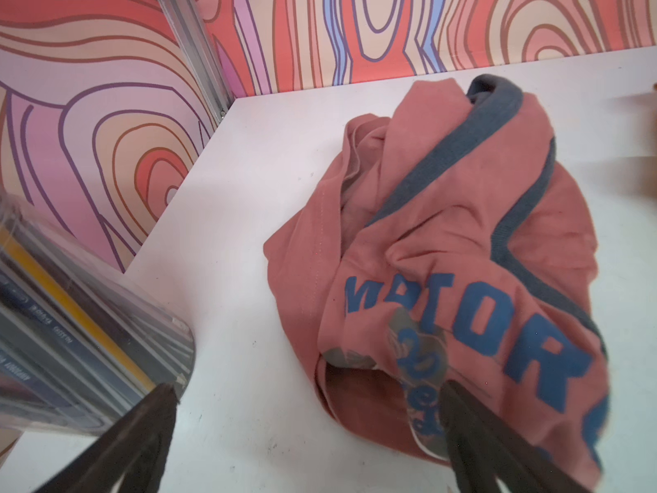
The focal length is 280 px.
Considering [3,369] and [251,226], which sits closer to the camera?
[3,369]

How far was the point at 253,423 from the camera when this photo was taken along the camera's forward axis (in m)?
0.17

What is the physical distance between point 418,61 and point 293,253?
35.8 cm

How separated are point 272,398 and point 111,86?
1.202 ft

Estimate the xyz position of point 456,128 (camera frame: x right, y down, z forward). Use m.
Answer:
(0.069, -0.060, 0.156)

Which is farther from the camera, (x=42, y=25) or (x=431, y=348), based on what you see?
(x=42, y=25)

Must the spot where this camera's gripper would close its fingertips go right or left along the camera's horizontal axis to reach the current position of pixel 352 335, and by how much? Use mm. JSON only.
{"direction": "right", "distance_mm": 21}

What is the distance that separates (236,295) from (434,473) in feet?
0.57

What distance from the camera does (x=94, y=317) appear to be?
13.2cm

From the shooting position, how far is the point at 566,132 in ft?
0.91

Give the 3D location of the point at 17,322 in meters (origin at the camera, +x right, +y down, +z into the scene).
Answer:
(-0.127, 0.029, 0.102)

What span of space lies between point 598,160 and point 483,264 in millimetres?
214

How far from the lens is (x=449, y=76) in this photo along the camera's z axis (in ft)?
1.22

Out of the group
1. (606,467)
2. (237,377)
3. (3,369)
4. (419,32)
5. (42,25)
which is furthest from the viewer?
(419,32)

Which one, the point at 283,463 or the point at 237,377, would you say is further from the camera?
the point at 237,377

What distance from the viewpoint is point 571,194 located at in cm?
19.8

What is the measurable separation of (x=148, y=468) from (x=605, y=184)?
334mm

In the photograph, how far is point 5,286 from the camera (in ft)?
0.32

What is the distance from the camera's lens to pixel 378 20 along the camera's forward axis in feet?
1.25

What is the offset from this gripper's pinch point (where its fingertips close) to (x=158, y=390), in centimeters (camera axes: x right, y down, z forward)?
(-4.6, -0.6, -0.9)

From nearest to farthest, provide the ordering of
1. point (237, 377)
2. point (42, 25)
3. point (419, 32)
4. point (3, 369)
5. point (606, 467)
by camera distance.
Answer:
point (3, 369)
point (606, 467)
point (237, 377)
point (42, 25)
point (419, 32)

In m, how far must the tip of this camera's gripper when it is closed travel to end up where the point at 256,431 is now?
0.10

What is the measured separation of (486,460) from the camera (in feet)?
0.24

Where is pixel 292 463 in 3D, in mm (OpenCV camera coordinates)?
(-22, 118, 160)

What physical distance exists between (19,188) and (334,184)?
0.928 ft

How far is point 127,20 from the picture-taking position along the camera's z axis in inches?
12.41

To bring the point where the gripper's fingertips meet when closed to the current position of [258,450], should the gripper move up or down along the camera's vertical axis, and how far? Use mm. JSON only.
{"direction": "down", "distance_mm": 66}
